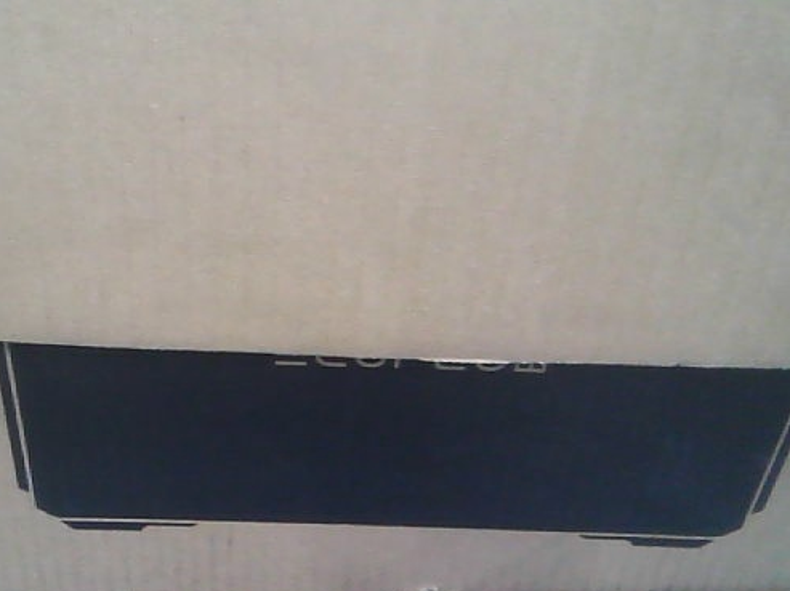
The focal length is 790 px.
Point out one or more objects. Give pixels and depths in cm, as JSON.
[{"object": "brown cardboard box black print", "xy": [100, 353], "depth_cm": 24.0}]
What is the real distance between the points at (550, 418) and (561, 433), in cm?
0.7
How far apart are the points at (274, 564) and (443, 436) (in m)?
0.079
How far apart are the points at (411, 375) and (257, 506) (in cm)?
7.2
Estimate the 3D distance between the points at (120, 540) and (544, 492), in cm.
14.8
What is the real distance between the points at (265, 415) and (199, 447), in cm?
2.5
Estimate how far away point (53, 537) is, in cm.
27.8
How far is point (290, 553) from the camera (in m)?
0.282
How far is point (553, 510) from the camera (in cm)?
27.3
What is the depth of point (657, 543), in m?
0.279
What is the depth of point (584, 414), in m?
0.253
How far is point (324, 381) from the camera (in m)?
0.246
